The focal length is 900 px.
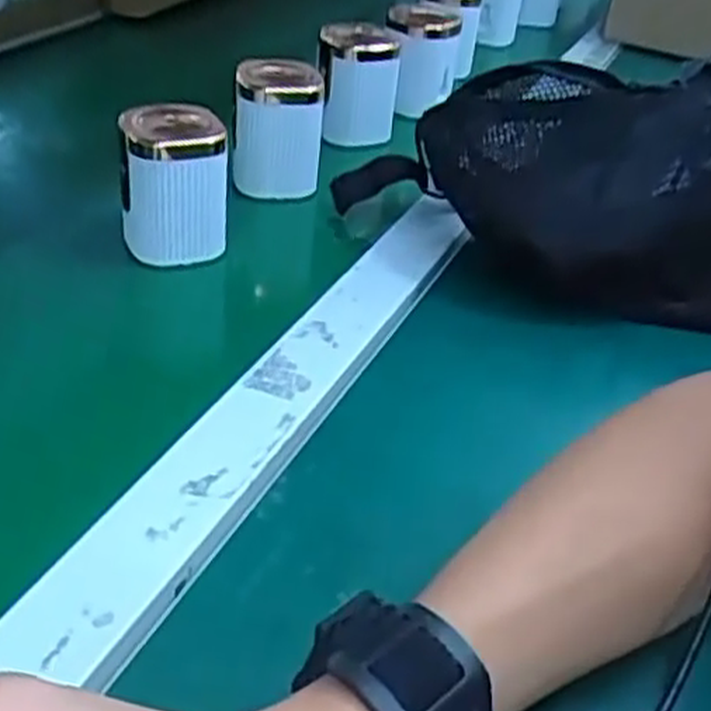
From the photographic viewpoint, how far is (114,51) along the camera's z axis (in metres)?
0.802

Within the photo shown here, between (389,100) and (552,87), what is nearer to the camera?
(552,87)

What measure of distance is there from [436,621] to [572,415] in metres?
0.277

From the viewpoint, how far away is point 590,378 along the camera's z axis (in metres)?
0.500

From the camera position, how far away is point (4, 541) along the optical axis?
554 mm

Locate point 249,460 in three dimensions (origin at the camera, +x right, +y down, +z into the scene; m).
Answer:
(-0.044, 0.043, 0.371)

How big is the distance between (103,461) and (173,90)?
0.387 meters

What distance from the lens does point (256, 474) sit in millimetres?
365

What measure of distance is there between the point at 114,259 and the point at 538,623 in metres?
0.343

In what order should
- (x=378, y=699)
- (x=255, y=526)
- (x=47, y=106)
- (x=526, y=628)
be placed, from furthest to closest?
(x=47, y=106)
(x=255, y=526)
(x=526, y=628)
(x=378, y=699)

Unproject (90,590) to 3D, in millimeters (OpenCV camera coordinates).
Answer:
(-91, 81, 307)

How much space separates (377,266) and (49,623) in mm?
284

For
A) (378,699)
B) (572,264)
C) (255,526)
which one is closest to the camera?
(378,699)

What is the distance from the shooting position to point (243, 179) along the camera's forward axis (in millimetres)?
581

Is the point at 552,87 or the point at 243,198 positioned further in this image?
the point at 243,198

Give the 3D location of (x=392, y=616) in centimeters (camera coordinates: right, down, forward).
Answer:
(1.0, 7.3, 24.9)

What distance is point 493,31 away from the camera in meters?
0.921

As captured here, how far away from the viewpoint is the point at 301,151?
1.912 feet

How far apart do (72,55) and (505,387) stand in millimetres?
510

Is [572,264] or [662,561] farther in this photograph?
[572,264]

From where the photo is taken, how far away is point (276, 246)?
0.597 meters

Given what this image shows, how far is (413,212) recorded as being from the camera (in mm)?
579

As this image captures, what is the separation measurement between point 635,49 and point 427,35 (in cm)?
37.6
